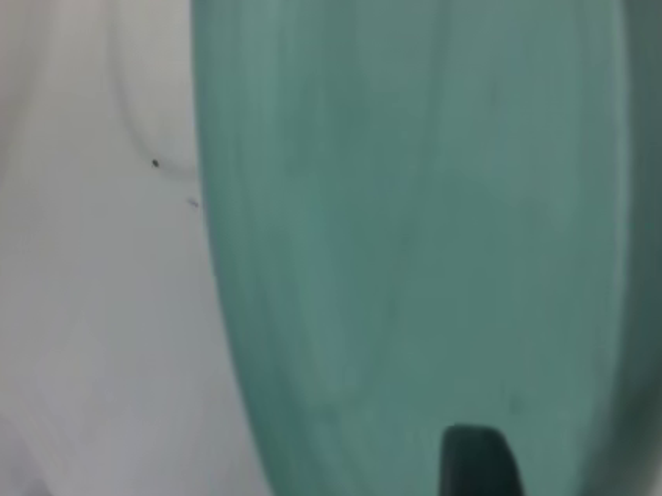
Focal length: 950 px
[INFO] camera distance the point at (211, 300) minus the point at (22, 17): -9.6 cm
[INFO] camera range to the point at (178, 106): 38.4 cm
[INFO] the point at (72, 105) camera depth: 42.4 cm
